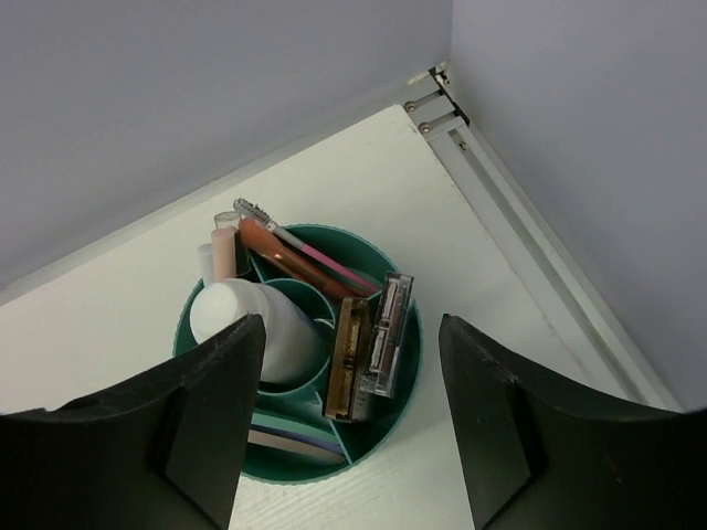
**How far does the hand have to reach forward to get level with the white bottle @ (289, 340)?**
1.6 cm

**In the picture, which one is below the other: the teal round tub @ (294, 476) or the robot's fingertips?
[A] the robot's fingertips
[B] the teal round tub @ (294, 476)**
[B] the teal round tub @ (294, 476)

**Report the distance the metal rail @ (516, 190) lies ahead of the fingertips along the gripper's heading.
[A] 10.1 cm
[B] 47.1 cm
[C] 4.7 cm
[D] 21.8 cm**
[D] 21.8 cm

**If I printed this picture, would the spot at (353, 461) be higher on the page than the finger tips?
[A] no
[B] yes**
[A] no

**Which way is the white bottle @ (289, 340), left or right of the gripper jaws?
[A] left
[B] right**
[A] left

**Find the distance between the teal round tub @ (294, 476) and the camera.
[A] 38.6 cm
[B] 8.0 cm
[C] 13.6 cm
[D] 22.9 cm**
[D] 22.9 cm

